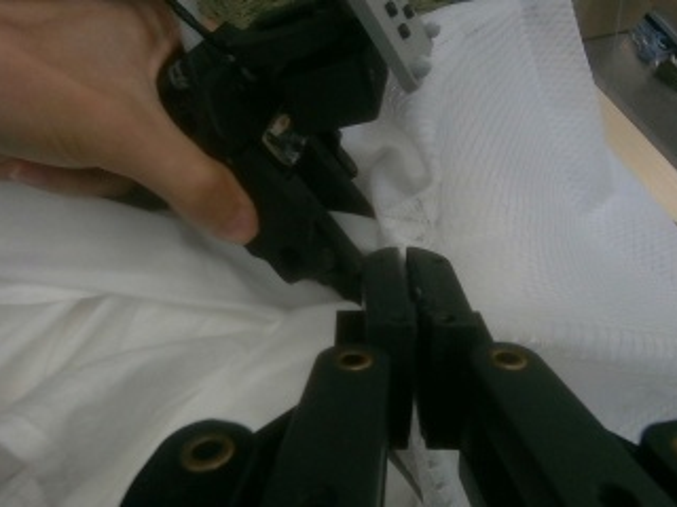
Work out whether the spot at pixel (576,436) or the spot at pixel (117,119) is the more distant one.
spot at pixel (117,119)
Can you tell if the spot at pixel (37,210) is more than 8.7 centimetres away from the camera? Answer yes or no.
Yes
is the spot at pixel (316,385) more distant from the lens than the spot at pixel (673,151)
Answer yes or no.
No
